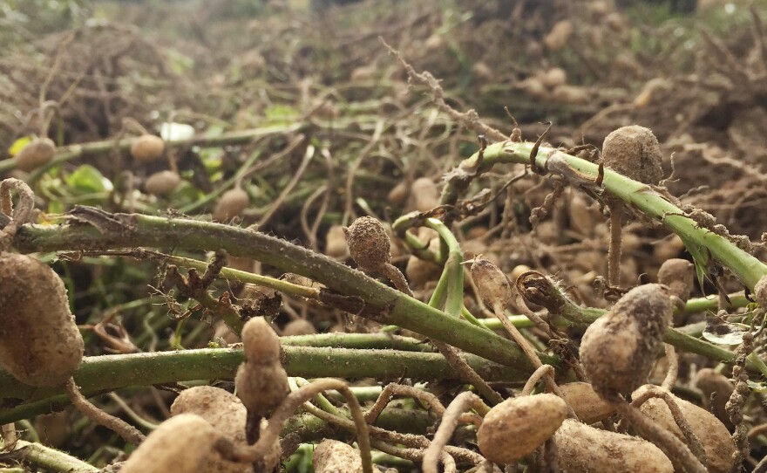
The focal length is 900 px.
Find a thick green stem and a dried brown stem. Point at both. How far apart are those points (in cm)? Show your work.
Thick green stem: pixel (274, 256), depth ≈ 23.9 cm
Dried brown stem: pixel (102, 415), depth ≈ 23.5 cm
Difference in the image plane ≈ 6.1 cm
Depth difference = 23.9 − 23.5 = 0.4 cm
Total distance = √(difference in the image plane² + depth difference²) = √(6.1² + 0.4²) = 6.1 cm
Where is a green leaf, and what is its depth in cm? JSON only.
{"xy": [88, 180], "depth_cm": 48.7}
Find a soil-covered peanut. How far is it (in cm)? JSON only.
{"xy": [627, 340], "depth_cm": 20.7}
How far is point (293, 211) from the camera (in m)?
0.49
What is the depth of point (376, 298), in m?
0.25
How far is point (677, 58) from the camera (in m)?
0.69
